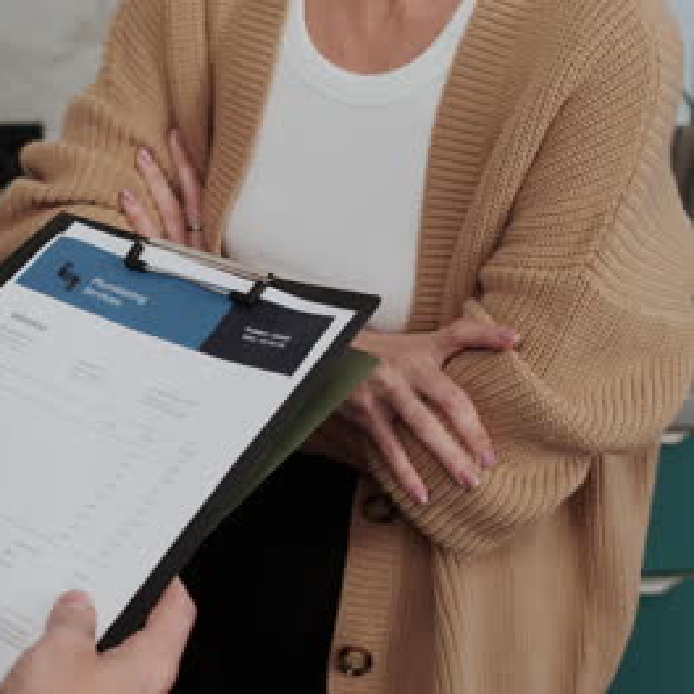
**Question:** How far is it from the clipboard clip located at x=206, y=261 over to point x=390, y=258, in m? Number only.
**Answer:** 0.2

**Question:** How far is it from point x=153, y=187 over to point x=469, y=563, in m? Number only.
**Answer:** 0.4

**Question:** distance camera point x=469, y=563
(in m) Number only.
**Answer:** 1.4

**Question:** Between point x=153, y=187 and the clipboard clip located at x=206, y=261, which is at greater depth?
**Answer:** point x=153, y=187

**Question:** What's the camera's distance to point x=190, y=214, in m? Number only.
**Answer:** 1.5

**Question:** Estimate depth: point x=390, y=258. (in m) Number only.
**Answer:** 1.4

